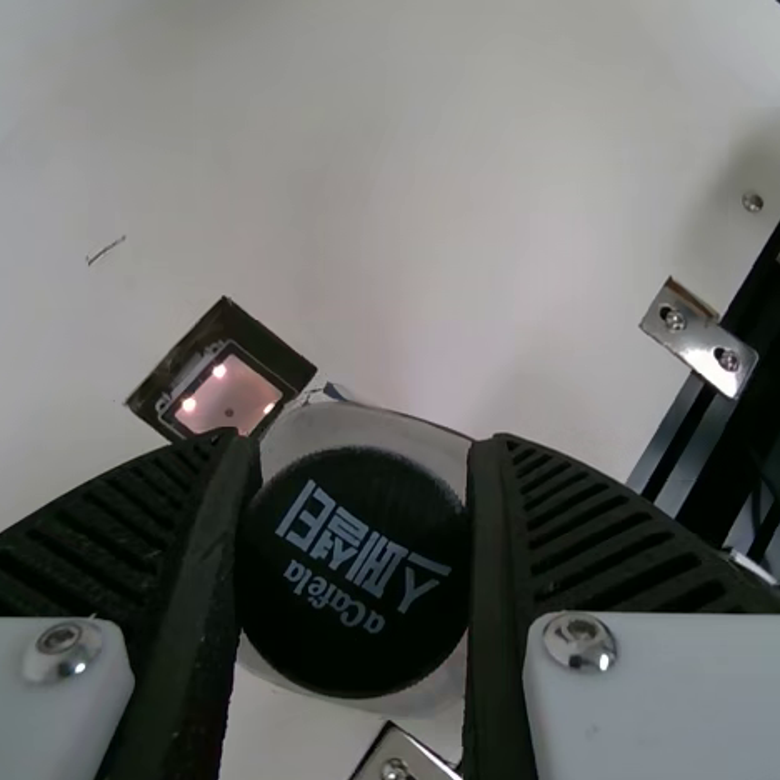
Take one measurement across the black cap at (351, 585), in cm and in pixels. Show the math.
Real size ~ 3.9 cm
Opposite edges: (348, 695), (356, 449)
Apparent size = sqrt((356 - 348)**2 + (695 - 449)**2) = 246 px
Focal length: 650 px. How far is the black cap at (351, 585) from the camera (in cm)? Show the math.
Depth = focal length * real size / apparent size = 650 * 3.9 / 246 = 10.3 cm
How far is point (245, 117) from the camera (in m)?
0.34
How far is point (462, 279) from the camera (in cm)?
34.6
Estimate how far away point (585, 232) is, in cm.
36.6
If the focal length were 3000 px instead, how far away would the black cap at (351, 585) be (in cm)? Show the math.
Depth = focal length * real size / apparent size = 3000 * 3.9 / 246 = 47.6 cm
